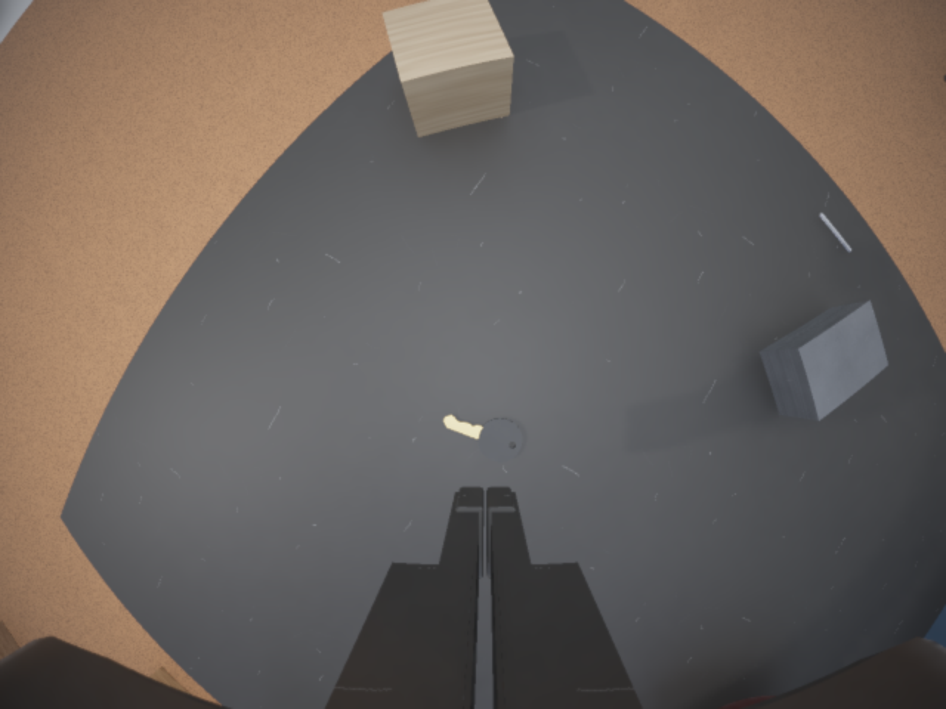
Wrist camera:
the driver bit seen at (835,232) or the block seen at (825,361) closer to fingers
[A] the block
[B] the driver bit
[A] the block
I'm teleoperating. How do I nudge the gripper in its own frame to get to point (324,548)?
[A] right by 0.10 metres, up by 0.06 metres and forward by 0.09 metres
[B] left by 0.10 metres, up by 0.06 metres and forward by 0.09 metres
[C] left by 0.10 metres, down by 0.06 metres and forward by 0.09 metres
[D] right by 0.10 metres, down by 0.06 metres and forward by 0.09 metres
[C] left by 0.10 metres, down by 0.06 metres and forward by 0.09 metres
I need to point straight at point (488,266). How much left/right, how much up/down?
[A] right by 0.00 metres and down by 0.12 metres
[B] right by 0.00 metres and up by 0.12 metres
[B] right by 0.00 metres and up by 0.12 metres
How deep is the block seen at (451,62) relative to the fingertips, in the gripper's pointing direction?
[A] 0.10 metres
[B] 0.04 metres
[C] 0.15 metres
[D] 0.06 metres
[B] 0.04 metres
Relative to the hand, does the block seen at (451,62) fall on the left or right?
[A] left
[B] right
[A] left
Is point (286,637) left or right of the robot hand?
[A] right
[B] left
[B] left
